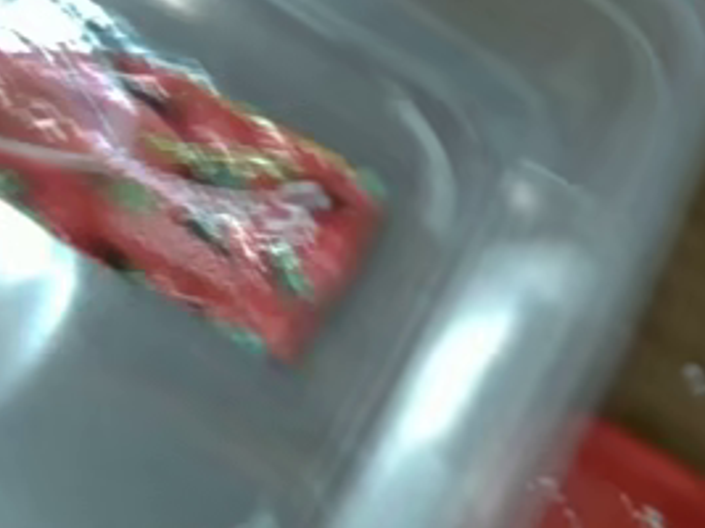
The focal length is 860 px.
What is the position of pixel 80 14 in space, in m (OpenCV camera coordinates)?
(-0.070, -0.065, 0.243)

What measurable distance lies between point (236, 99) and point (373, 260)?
0.06m

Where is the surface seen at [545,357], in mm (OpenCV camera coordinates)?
(38, 18, 163)

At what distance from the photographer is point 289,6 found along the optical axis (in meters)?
0.25

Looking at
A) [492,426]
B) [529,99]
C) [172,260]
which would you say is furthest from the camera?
[529,99]

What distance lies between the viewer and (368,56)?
0.25 metres

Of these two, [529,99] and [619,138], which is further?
[529,99]

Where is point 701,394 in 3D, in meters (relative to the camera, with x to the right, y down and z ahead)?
(0.111, 0.041, 0.258)

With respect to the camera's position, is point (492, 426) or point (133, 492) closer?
point (492, 426)

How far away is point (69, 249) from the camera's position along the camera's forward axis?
0.786ft

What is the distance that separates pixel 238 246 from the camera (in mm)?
231

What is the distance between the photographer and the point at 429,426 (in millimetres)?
230

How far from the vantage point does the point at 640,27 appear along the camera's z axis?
0.523 ft

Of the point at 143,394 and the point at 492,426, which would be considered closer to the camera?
the point at 492,426

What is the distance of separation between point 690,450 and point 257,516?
0.439 feet

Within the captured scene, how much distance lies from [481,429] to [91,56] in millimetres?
145

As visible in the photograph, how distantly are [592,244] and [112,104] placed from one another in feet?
0.44

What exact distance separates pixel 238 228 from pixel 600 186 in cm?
9.6

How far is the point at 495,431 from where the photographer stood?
0.17m

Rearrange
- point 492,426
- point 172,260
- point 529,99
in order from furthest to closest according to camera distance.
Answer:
point 529,99, point 172,260, point 492,426

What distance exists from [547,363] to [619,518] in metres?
0.11

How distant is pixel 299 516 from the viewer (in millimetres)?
238

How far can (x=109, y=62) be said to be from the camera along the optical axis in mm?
241
